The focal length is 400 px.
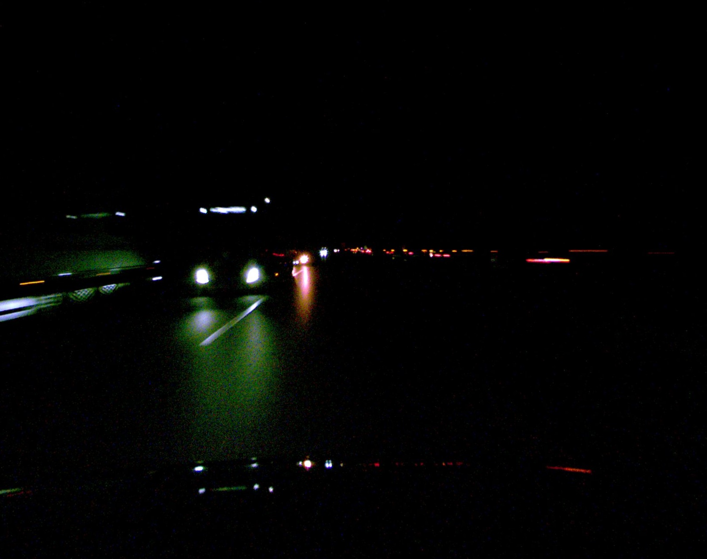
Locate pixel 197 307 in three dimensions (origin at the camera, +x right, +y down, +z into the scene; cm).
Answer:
(-492, 84, 1255)

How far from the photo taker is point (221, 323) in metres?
9.55

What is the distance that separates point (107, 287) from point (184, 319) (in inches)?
115

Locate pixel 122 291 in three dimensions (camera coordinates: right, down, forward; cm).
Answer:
(-711, 36, 1210)

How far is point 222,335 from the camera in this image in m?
8.16

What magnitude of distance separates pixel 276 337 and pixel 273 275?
1009 cm

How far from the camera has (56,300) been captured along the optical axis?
9090 millimetres

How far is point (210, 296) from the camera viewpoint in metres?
15.1

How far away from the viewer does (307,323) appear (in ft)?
30.1

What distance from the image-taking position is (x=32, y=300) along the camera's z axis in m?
8.25

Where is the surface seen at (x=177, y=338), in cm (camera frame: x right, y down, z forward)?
(-350, 116, 792)

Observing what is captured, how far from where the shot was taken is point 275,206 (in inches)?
746

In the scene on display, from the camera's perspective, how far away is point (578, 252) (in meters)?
43.9

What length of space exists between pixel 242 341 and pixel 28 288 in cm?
497

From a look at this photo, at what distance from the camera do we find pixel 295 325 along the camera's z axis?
9.07 metres
